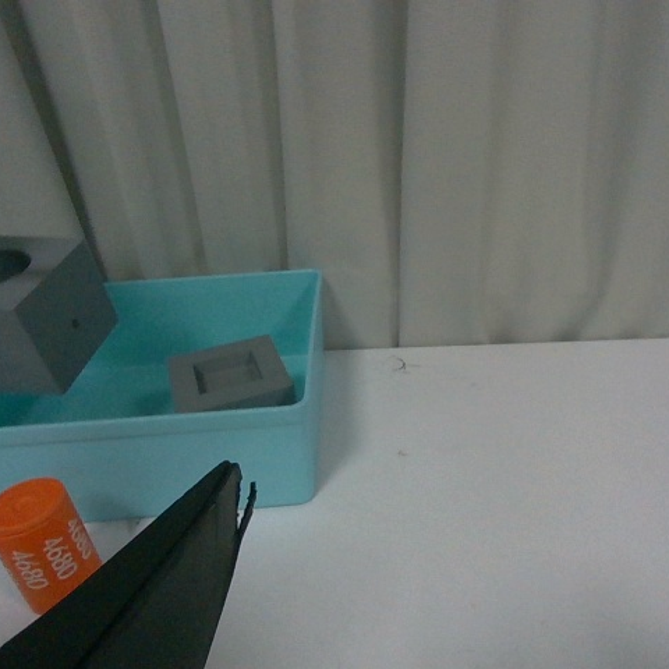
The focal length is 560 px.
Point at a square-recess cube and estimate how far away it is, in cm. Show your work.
Location: (240, 375)
Edge pixels: (172, 385), (285, 368)
Size in the image = √((285 - 172)² + (385 - 368)²) = 114 px
Physical size ≈ 8.9 cm
Distance from the camera = focal length × physical size / size in the image = 560 × 8.9 / 114 = 43.7 cm
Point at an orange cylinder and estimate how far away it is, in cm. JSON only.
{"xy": [32, 526], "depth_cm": 32.2}
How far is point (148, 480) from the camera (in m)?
0.405
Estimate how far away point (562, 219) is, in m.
0.555
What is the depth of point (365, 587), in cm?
37.3
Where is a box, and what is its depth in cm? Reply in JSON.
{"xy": [110, 438], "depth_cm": 37.7}
